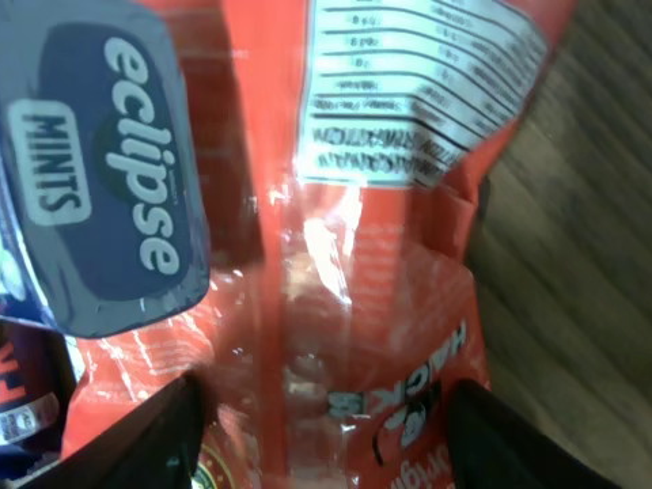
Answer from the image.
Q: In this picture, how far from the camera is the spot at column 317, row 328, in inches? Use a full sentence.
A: Relative to the camera, the spot at column 317, row 328 sits at a depth of 3 in.
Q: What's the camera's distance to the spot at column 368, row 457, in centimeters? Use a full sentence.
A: Along the camera's viewing axis, the spot at column 368, row 457 is 8 cm out.
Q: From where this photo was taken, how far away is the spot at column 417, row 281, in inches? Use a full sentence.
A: In camera coordinates, the spot at column 417, row 281 has a depth of 3 in.
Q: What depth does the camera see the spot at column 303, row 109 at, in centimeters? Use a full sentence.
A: The depth of the spot at column 303, row 109 is 7 cm.
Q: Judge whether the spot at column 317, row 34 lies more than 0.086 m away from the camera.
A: nope
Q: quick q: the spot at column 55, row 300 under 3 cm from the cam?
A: nope
